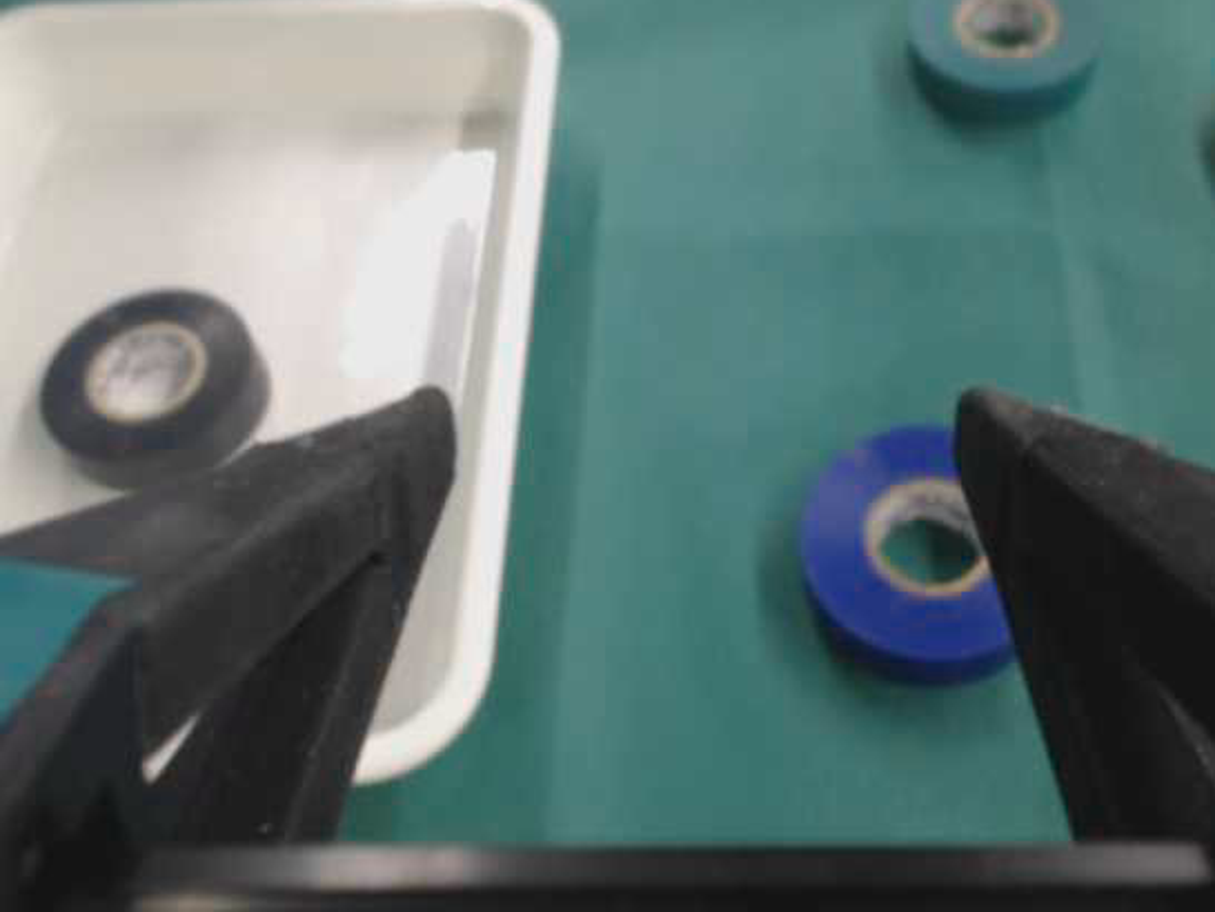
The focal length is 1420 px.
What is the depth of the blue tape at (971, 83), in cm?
51.1
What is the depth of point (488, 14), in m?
0.514
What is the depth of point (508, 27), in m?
0.513
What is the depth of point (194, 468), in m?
0.445
